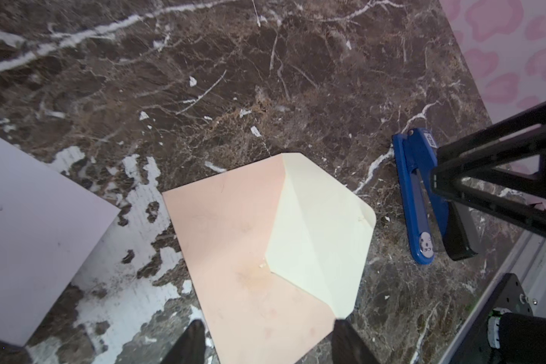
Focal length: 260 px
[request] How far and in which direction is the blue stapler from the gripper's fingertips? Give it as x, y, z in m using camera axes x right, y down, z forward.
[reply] (0.179, -0.084, 0.213)
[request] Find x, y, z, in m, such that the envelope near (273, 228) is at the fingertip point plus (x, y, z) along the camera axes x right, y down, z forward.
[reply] (0.006, -0.016, 0.137)
